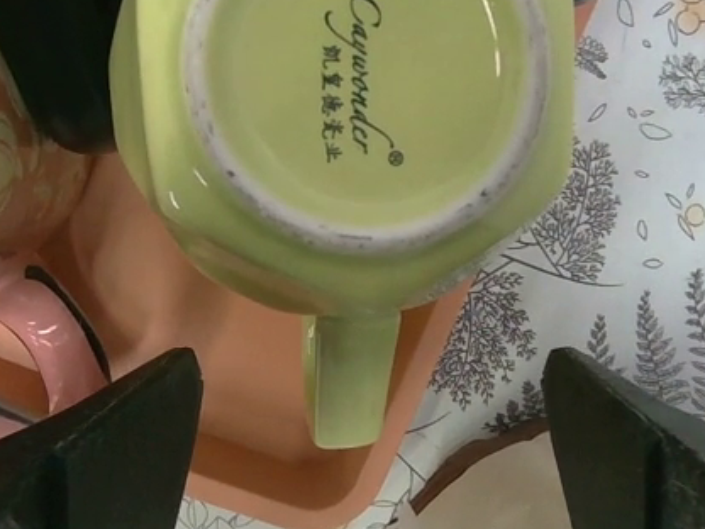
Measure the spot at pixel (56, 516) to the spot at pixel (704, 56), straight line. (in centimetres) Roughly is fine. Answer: 23
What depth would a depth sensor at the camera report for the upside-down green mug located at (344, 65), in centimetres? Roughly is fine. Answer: 9
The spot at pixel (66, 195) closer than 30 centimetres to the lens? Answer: yes
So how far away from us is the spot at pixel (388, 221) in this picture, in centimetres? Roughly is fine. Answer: 10
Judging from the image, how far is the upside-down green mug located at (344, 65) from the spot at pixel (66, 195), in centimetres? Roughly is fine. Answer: 11
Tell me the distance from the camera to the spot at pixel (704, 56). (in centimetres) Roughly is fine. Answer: 23
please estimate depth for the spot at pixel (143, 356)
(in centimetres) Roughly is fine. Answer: 21
